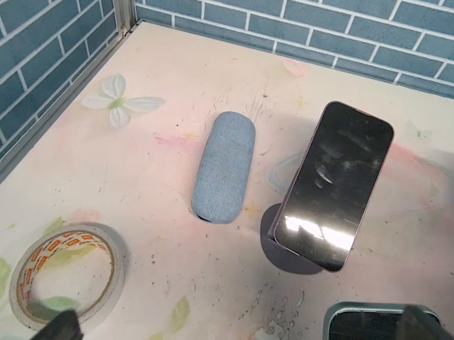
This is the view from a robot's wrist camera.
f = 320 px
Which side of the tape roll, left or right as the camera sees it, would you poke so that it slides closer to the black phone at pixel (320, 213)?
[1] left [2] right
1
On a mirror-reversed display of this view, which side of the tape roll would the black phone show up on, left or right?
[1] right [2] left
2
